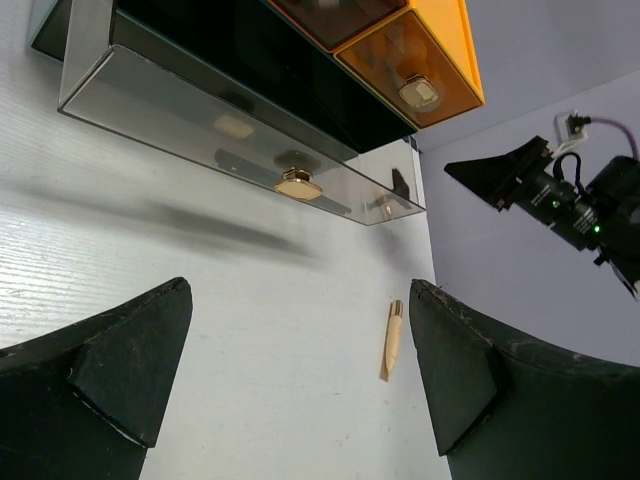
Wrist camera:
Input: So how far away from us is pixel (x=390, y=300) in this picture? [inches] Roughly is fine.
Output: 25
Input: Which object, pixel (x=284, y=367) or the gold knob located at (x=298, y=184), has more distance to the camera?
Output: pixel (x=284, y=367)
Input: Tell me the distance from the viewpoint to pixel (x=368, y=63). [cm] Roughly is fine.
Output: 33
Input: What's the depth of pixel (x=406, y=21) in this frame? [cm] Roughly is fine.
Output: 29
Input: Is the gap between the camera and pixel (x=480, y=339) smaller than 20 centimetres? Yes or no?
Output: yes
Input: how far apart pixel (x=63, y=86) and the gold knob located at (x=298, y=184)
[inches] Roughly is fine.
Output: 6
